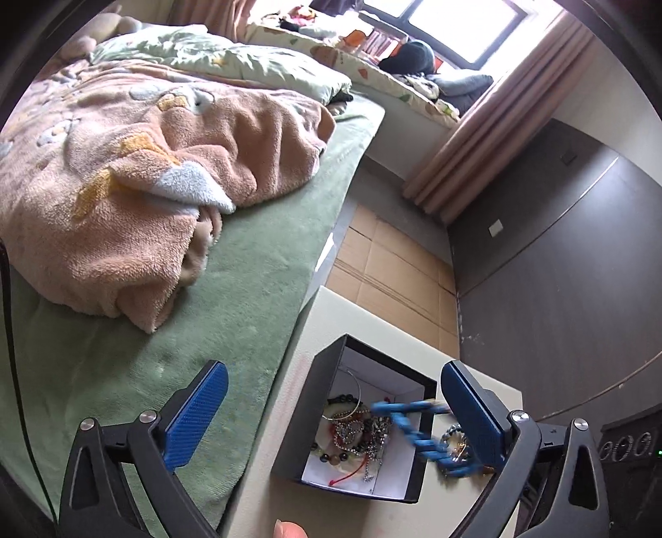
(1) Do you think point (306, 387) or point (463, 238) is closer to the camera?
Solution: point (306, 387)
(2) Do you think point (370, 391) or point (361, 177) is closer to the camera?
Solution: point (370, 391)
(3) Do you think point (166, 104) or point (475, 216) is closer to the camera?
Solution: point (166, 104)
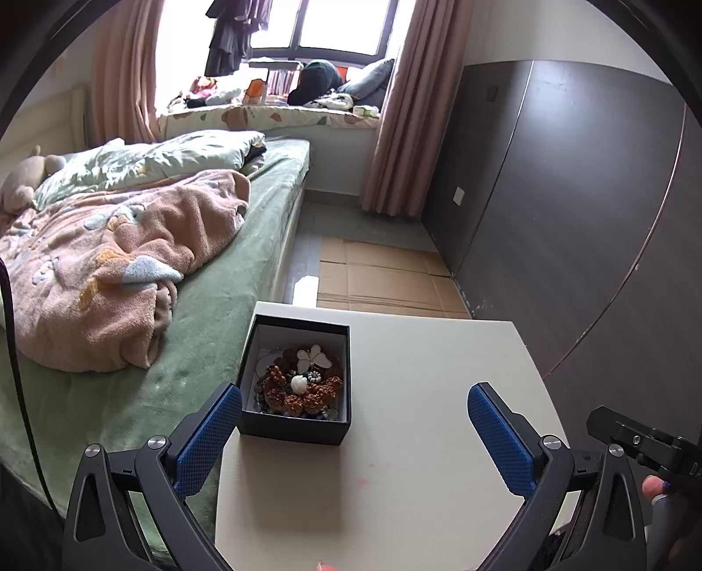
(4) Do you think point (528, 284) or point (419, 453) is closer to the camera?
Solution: point (419, 453)
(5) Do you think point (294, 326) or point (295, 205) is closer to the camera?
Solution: point (294, 326)
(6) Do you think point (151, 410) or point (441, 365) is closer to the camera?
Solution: point (151, 410)
